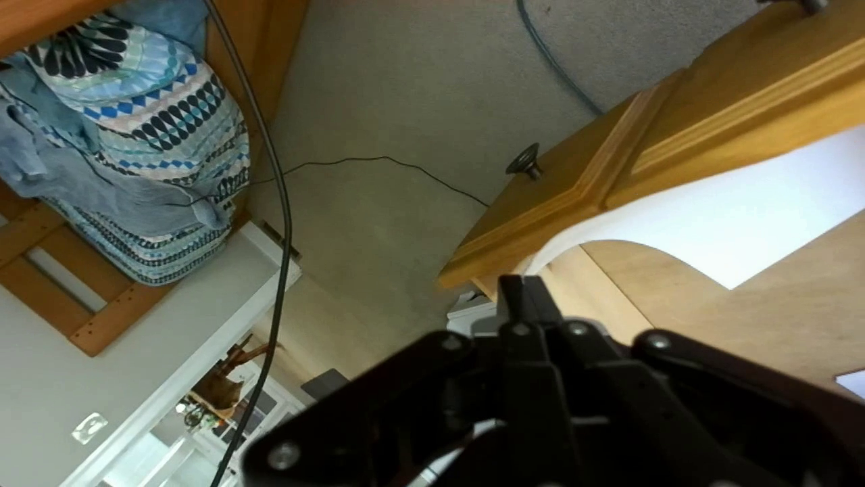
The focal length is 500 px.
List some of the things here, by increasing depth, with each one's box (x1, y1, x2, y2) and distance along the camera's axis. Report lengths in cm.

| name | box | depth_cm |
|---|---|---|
| wooden bed frame | [0, 0, 307, 357] | 112.9 |
| blue denim clothing | [0, 98, 228, 237] | 117.1 |
| patterned blue blanket | [0, 14, 249, 285] | 125.8 |
| white light switch | [72, 413, 107, 444] | 224.5 |

